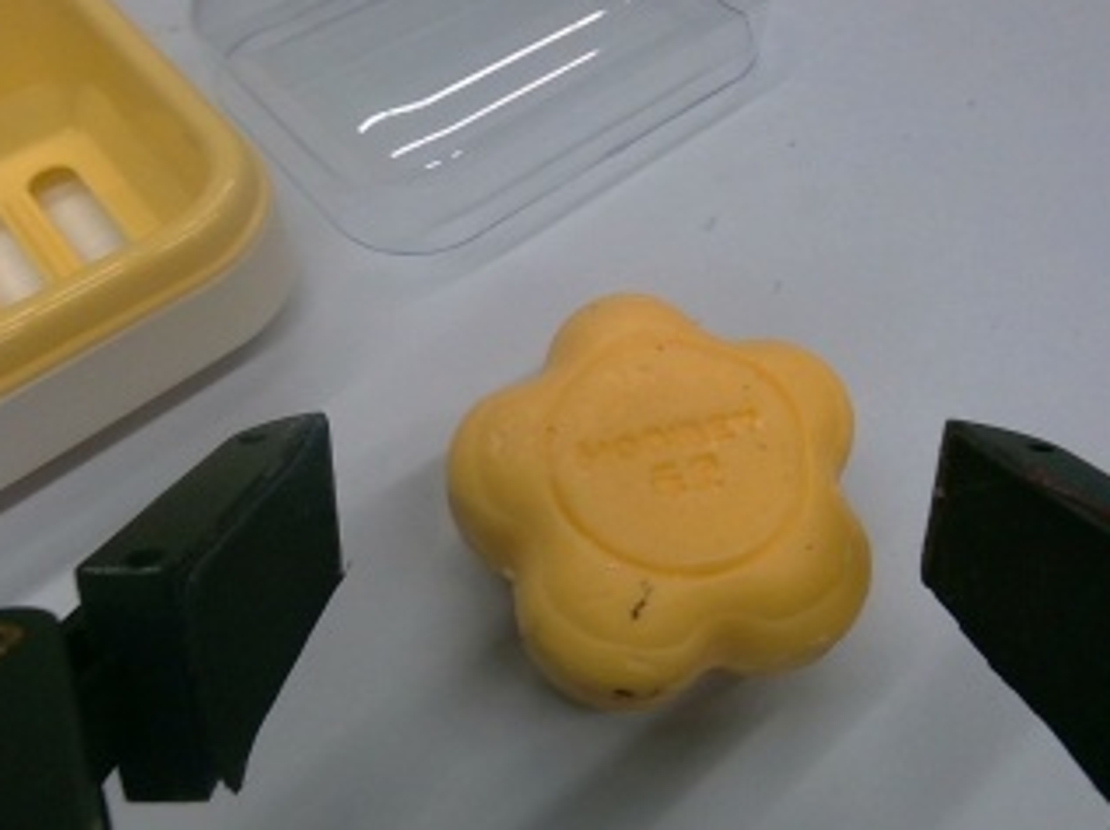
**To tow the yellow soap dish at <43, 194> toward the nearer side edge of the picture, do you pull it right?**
no

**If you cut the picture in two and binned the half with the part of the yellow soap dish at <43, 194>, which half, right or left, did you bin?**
left

